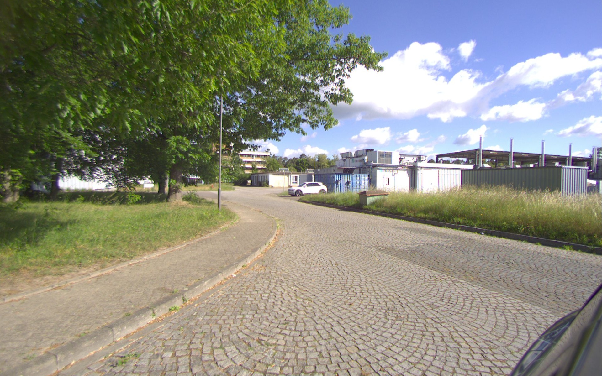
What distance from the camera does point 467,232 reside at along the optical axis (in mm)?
10094

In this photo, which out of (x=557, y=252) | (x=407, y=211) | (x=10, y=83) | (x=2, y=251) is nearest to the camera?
(x=10, y=83)

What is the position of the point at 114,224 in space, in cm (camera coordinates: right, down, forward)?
(-476, 99, 811)

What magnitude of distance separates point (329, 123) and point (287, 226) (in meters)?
8.32

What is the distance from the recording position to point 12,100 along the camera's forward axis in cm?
341

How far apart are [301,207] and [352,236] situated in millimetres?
10149

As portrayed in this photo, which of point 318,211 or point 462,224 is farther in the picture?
point 318,211

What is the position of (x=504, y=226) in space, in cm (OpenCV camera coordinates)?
(704, 138, 1055)

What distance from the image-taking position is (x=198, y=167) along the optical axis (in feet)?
63.9

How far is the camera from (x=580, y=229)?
8.92m

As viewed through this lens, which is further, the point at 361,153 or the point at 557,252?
the point at 361,153

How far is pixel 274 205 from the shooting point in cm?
2023

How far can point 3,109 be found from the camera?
3285 millimetres

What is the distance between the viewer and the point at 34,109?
10.8ft

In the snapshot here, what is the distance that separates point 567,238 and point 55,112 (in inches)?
472

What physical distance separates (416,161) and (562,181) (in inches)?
982

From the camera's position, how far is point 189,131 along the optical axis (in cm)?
1571

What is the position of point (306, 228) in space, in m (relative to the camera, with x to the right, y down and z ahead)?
(0.32, 1.42, 10.32)

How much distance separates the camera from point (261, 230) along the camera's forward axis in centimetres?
918

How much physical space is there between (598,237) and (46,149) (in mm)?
18363

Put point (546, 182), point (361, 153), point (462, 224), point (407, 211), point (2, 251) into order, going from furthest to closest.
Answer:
point (361, 153)
point (546, 182)
point (407, 211)
point (462, 224)
point (2, 251)

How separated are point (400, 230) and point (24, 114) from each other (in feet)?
30.3

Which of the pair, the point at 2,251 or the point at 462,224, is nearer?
the point at 2,251
